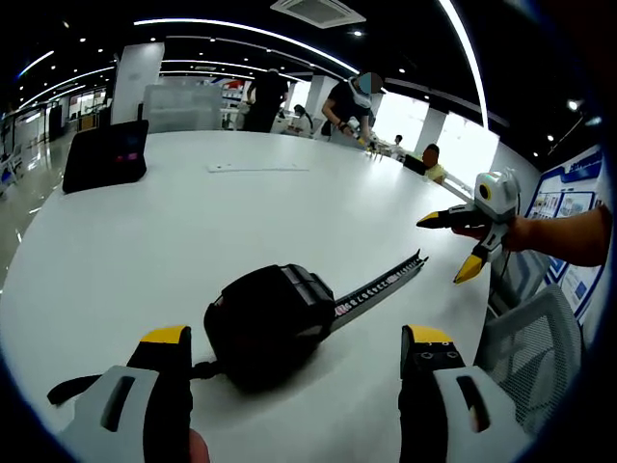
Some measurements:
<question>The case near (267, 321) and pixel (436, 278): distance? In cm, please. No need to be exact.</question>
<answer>33 cm.</answer>
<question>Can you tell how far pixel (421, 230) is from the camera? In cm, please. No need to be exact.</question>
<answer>46 cm.</answer>
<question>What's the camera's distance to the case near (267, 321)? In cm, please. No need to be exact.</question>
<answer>9 cm.</answer>
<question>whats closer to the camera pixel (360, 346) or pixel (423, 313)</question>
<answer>Pixel (360, 346).</answer>
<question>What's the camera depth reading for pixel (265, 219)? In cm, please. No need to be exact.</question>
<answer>32 cm.</answer>
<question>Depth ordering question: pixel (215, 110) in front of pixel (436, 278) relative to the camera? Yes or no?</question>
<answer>No.</answer>
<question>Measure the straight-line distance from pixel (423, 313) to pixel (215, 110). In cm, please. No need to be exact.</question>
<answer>124 cm.</answer>
